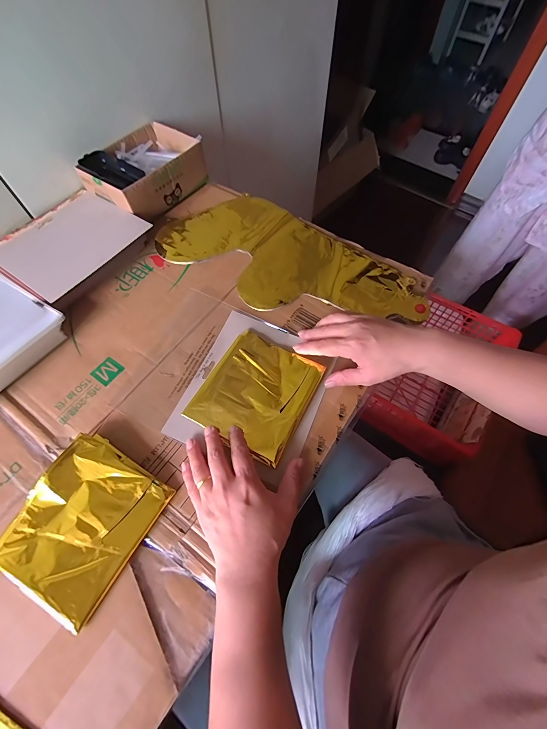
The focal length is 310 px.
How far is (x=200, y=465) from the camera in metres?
0.333

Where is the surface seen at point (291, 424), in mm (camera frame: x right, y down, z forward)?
(21, 72, 372)

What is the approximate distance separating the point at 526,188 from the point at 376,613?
96.3 centimetres

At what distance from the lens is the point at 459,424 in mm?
707

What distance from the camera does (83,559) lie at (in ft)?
1.013

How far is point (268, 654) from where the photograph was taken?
24.1cm

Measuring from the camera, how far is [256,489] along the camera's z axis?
0.301 metres

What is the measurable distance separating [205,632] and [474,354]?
396mm

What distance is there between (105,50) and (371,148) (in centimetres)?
161.8

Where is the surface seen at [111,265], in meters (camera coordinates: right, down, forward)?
(-0.266, -0.164, 0.507)

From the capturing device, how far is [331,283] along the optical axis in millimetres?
491

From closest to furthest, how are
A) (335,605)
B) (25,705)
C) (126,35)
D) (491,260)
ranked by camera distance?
(25,705)
(335,605)
(126,35)
(491,260)

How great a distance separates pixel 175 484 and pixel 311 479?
15.4cm

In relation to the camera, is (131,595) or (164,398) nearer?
(131,595)

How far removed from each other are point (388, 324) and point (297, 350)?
0.117 meters

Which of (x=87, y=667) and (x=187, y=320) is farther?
(x=187, y=320)

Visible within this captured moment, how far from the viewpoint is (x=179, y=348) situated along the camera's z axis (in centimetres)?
42.7

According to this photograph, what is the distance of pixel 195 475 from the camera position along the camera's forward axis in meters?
0.329

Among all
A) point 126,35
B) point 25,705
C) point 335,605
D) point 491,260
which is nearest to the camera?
point 25,705

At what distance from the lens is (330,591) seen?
16.17 inches

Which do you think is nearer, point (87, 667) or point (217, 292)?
point (87, 667)

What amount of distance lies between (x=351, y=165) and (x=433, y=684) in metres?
2.009

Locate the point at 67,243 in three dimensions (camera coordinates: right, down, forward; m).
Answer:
(-0.335, -0.196, 0.499)
